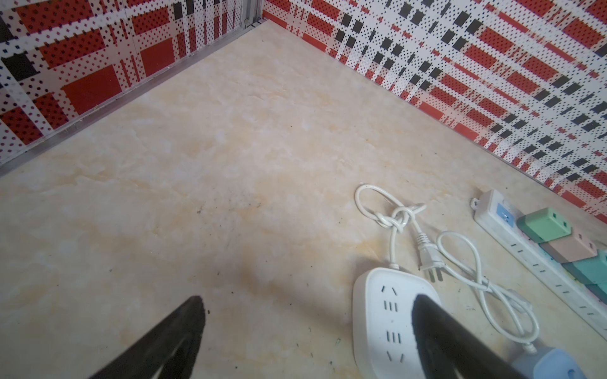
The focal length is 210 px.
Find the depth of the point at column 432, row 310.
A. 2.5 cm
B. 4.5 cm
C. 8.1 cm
C
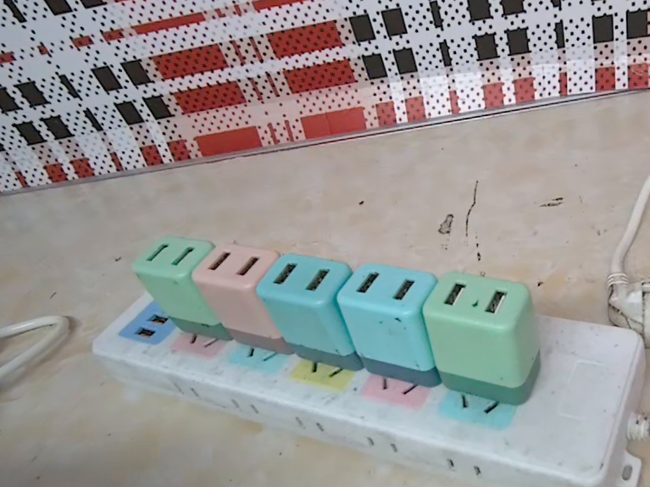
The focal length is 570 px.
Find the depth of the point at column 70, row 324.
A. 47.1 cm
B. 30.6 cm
A
